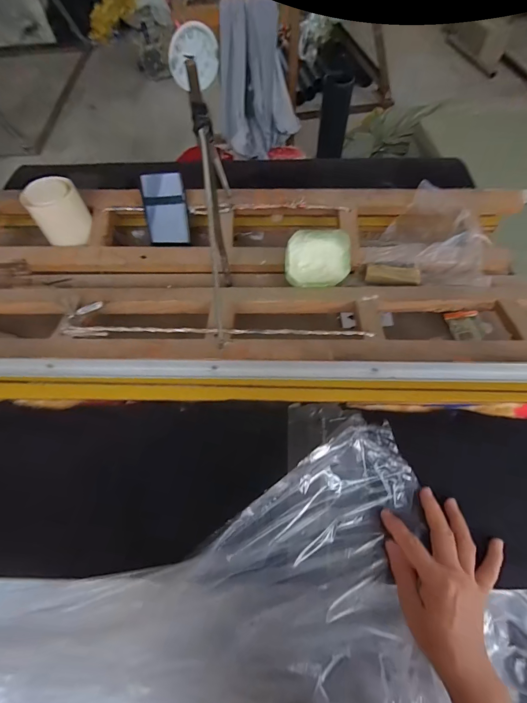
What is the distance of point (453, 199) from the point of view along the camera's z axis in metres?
0.581

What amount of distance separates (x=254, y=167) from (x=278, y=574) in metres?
0.811

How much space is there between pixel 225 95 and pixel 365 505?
1271 millimetres

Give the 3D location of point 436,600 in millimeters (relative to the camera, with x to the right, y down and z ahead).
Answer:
(169, 243, 321)

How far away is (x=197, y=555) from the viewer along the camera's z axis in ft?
1.162

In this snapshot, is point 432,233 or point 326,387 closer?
point 326,387

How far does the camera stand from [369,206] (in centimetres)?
58.1

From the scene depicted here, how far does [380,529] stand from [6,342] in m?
0.549

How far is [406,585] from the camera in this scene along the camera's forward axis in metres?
0.343

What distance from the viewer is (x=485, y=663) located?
30.3cm

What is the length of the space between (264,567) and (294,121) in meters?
1.296

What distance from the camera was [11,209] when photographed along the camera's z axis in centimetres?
64.6

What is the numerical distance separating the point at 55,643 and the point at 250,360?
36.9 cm

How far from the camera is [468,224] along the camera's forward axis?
1.903 feet

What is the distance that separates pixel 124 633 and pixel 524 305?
0.672 metres

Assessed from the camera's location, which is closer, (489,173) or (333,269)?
(333,269)

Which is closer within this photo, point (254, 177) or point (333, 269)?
point (333, 269)

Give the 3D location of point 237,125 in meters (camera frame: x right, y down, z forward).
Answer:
(-0.087, -0.757, 1.105)

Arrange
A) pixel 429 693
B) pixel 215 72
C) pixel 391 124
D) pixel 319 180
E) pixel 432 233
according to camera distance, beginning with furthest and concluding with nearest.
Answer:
pixel 391 124 > pixel 215 72 > pixel 319 180 > pixel 432 233 > pixel 429 693

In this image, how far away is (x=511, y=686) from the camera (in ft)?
1.287

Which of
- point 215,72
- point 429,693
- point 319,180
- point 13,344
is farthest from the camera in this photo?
point 215,72

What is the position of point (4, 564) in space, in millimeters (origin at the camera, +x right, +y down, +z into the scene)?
(-321, 264, 408)

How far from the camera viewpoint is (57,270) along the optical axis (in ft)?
1.916
